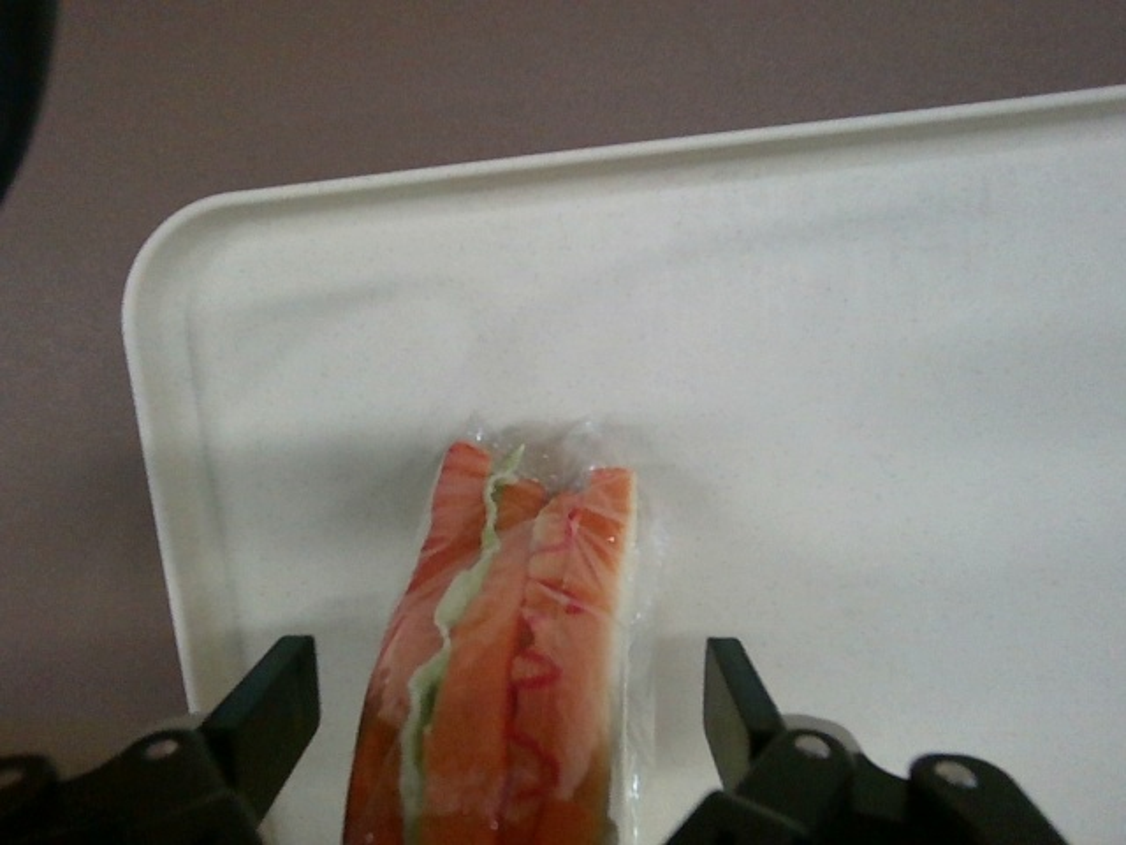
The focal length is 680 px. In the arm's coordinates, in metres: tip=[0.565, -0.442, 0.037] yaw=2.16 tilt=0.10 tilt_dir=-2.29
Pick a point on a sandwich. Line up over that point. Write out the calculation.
Sandwich: at (511, 662)
Where the gripper would land: (517, 650)
Gap right in the image ≈ 0.002 m
Gap up in the image ≈ 0.011 m
Image right, in the arm's axes = (cos(yaw), sin(yaw)) = (cos(2.16), sin(2.16)) = (-0.556, 0.831)
Image up, in the arm's axes = (-sin(yaw), cos(yaw)) = (-0.831, -0.556)
Move = gap right × image right + gap up × image up = 0.002 × (-0.556, 0.831) + 0.011 × (-0.831, -0.556) = (-0.010, -0.004) m
Goal = tip + move = (0.565, -0.442) + (-0.010, -0.004) = (0.555, -0.446) m
Length of the move = √((-0.010)² + (-0.004)²) = 0.011 m
Lined up already (within 0.02 m)? 0.011 < 0.02, so yes
